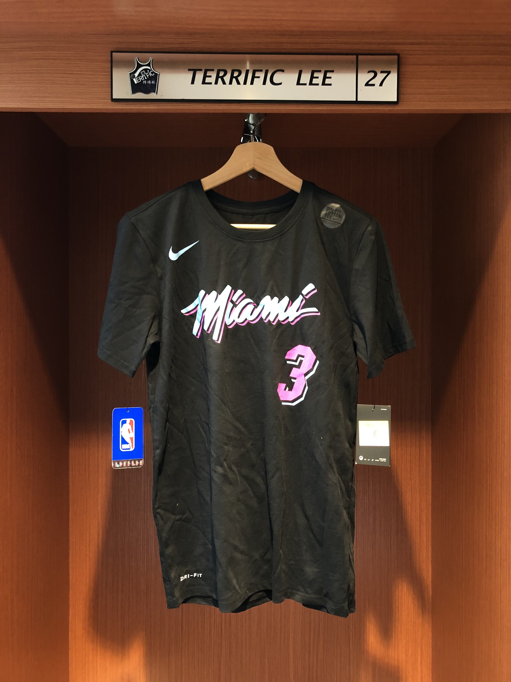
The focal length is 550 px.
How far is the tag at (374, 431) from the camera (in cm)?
94.0
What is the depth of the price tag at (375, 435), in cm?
94.0
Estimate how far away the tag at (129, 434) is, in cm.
94.0
